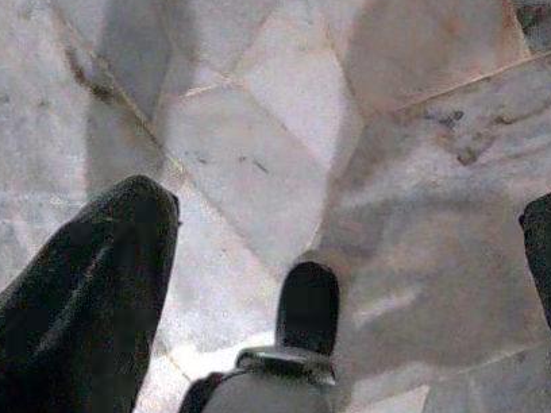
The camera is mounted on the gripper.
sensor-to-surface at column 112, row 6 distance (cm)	65.6
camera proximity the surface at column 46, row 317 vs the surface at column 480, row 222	surface at column 46, row 317
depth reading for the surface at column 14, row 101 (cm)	66.8
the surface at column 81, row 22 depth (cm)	66.0
